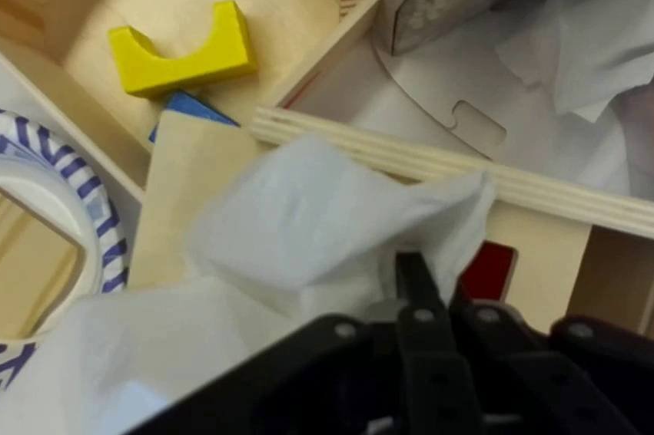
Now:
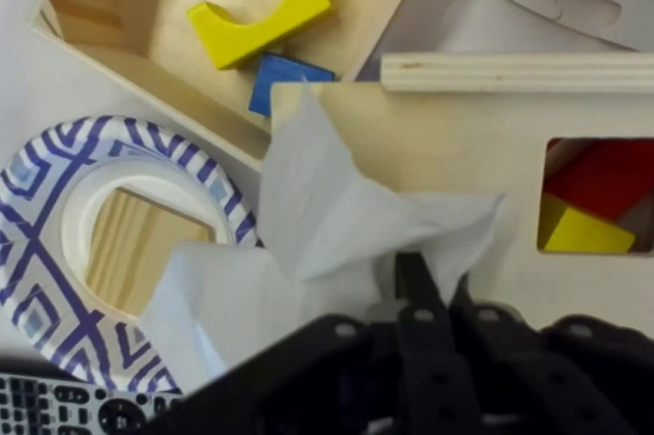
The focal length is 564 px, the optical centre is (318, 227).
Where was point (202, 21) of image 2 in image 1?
[121, 43]
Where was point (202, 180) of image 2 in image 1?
[81, 196]
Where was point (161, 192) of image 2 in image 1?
[37, 200]
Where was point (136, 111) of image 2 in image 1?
[31, 113]
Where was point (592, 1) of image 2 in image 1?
[483, 121]
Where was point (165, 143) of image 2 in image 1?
[52, 151]
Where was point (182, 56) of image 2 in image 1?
[97, 73]
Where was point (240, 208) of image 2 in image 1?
[114, 233]
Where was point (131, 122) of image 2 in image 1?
[23, 121]
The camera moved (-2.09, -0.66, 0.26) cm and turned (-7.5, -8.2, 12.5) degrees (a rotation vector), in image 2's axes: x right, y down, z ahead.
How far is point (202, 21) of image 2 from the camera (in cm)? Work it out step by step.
Same point in image 1: (121, 43)
Lens distortion: small
With the camera's turn undone = (121, 43) rotated by (7.5, 8.2, -12.5) degrees = (158, 8)
Parallax in x = 158 - 202 = -44 px
Pixels from centre = 158 - 318 = -160 px
Depth = (focal length × move right - pixels from centre × move ahead) / parallax = (564 × (-2.09) - (-160) × 0.26) / (-44) = (-1178.76 - (-41.6)) / (-44) = -1137.16 / (-44) = 25.8 cm
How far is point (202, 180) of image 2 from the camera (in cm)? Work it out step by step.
Same point in image 1: (81, 196)
Lens distortion: small
With the camera's turn undone = (81, 196) rotated by (7.5, 8.2, -12.5) degrees = (160, 167)
Parallax in x = 160 - 202 = -42 px
Pixels from centre = 160 - 318 = -158 px
Depth = (focal length × move right - pixels from centre × move ahead) / parallax = (564 × (-2.09) - (-158) × 0.26) / (-42) = (-1178.76 - (-41.08)) / (-42) = -1137.68 / (-42) = 27.1 cm
